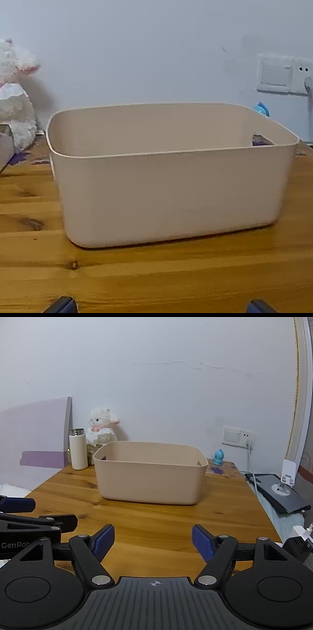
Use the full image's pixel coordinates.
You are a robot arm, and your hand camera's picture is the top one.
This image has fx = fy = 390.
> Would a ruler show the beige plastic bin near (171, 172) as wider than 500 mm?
no
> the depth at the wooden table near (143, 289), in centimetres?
around 37.9 cm
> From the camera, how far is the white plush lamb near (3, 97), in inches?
around 24.9 in
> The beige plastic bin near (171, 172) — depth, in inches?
around 15.4 in
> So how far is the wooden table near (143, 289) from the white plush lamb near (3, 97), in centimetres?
around 46.5 cm
